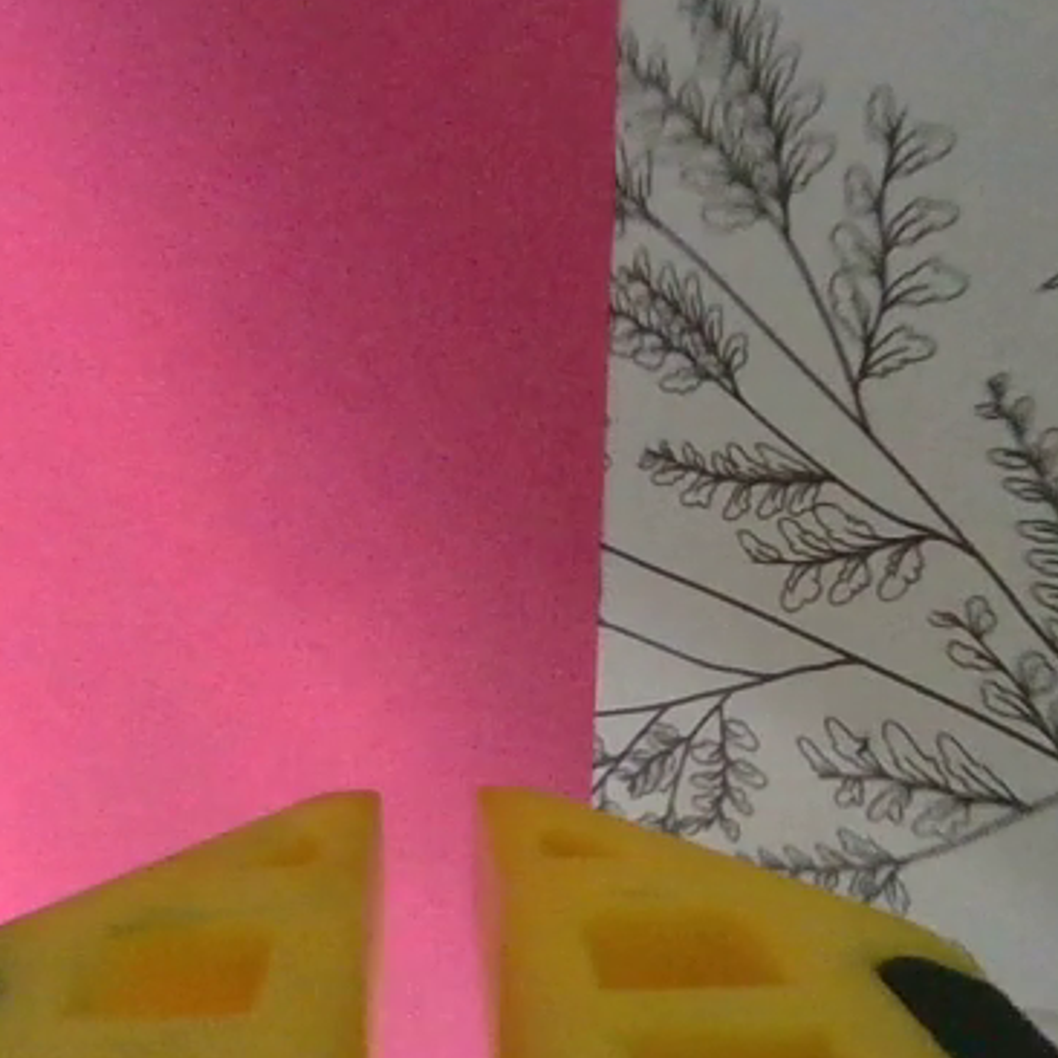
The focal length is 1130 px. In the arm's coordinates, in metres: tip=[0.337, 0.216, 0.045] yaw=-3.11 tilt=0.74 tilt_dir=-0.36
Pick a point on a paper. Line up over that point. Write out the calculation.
Paper: pixel (91, 351)
Where the gripper would land: (614, 719)
Gap right in the picture ≈ -0.069 m
Gap up in the picture ≈ 0.035 m
Picture right, in the arm's axes = (cos(yaw), sin(yaw)) = (cos(-3.11), sin(-3.11)) = (-1.000, -0.032)
Picture up, in the arm's axes = (-sin(yaw), cos(yaw)) = (0.032, -1.000)
Move = gap right × picture right + gap up × picture up = -0.069 × (-1.000, -0.032) + 0.035 × (0.032, -1.000) = (0.070, -0.033) m
Goal = tip + move = (0.337, 0.216) + (0.070, -0.033) = (0.407, 0.183) m
Length of the move = √(0.070² + (-0.033)²) = 0.077 m
Lined up before moving (within 0.02 m)? 0.077 ≥ 0.02, so no
